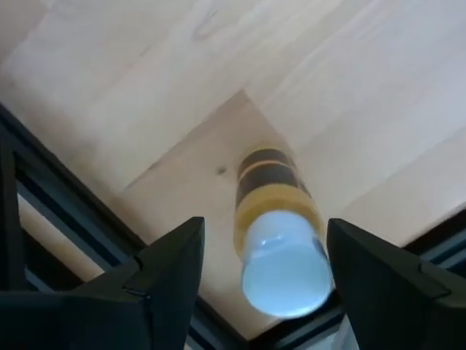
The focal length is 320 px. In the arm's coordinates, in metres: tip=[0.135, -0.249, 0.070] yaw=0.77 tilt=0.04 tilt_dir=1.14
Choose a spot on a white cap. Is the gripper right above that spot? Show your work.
White cap: at (286, 276)
Where the gripper would land: (264, 231)
Gap right in the image ~ 0.004 m
Gap up in the image ~ -0.006 m
Image right, in the arm's axes = (cos(yaw), sin(yaw)) = (cos(0.77), sin(0.77)) = (0.718, 0.696)
Image up, in the arm's axes = (-sin(yaw), cos(yaw)) = (-0.696, 0.718)
Move = gap right * image right + gap up * image up = 0.004 * (0.718, 0.696) + (-0.006) * (-0.696, 0.718) = (0.007, -0.002) m
New position = tip + move = (0.135, -0.249) + (0.007, -0.002) = (0.142, -0.251) m
Distance to move = sqrt(0.007**2 + (-0.002)**2) = 0.007 m
Lined up (within 0.02 m)? 0.007 < 0.02, so yes
